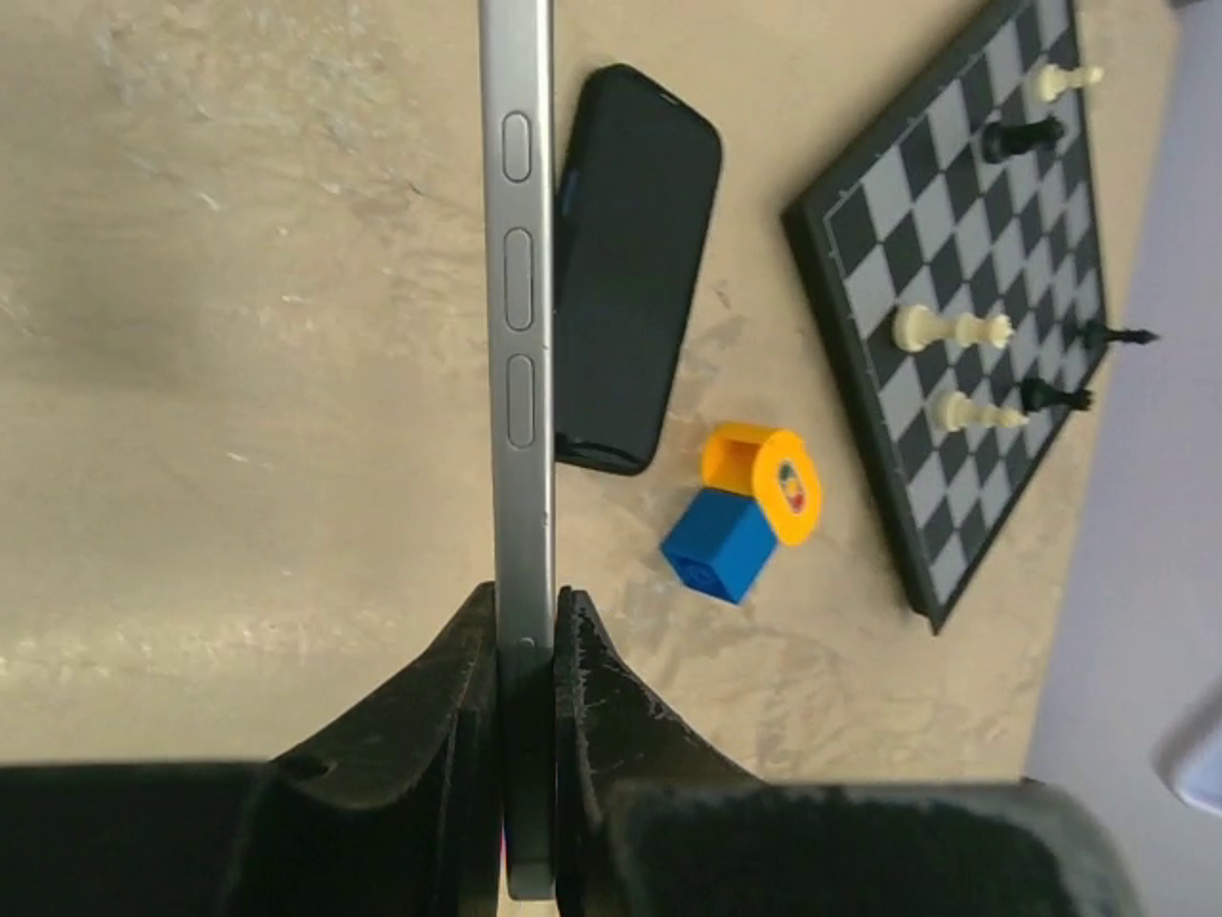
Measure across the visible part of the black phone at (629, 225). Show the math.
Physical size ≈ 14.9 cm
Endpoints: (578, 464), (659, 87)
Size in the image = √((659 - 578)² + (464 - 87)²) = 386 px
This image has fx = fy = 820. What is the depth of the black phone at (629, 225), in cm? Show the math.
Distance from the camera = focal length · physical size / size in the image = 820 · 14.9 / 386 = 31.7 cm
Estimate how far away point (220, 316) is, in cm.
23.7
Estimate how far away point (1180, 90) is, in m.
0.730
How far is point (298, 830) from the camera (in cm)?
3.9
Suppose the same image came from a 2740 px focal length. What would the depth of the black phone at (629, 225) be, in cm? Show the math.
Distance from the camera = focal length · physical size / size in the image = 2740 · 14.9 / 386 = 105.8 cm
